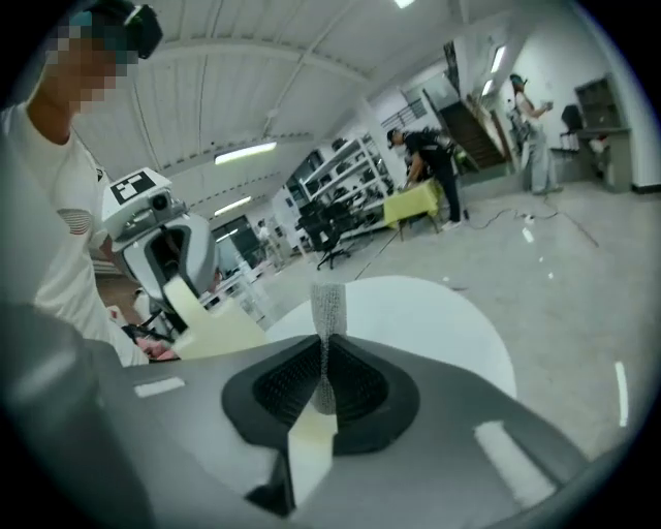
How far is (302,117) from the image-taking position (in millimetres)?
2620

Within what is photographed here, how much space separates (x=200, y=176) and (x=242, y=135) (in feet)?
4.108

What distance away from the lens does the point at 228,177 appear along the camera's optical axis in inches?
131.37

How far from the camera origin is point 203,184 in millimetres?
2903

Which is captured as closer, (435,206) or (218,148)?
(435,206)

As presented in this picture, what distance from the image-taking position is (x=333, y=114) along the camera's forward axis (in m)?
2.919

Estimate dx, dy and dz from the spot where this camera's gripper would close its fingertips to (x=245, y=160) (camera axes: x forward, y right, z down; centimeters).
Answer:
(298.4, -189.0, -237.2)

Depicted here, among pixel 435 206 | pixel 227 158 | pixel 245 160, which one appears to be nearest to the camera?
pixel 435 206

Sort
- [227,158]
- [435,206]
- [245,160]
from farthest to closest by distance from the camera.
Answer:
[245,160] → [227,158] → [435,206]

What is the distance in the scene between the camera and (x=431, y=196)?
1.662 meters

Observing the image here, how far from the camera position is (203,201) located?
3.597 metres

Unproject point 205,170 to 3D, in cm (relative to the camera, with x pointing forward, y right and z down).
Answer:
(250.7, -250.5, -182.7)

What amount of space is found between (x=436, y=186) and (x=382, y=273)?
65.95 inches

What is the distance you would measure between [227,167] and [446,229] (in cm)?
442.4

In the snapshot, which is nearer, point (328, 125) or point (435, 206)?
point (435, 206)

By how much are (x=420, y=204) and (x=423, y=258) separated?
74.7cm

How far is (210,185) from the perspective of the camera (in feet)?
10.212

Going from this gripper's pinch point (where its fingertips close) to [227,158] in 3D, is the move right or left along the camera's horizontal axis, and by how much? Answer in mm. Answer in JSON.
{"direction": "left", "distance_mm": 1676}

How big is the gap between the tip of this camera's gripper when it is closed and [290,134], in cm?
433.6

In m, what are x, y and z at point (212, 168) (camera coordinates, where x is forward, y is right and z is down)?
(2.605, -2.402, -1.908)

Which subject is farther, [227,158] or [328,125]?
[328,125]

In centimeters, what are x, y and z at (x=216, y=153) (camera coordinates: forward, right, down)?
(222.5, -203.7, -196.7)

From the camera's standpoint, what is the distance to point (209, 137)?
5.927 feet

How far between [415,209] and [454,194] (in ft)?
2.076

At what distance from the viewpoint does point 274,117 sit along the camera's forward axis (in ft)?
7.349

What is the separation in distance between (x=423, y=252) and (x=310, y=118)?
3.574 metres
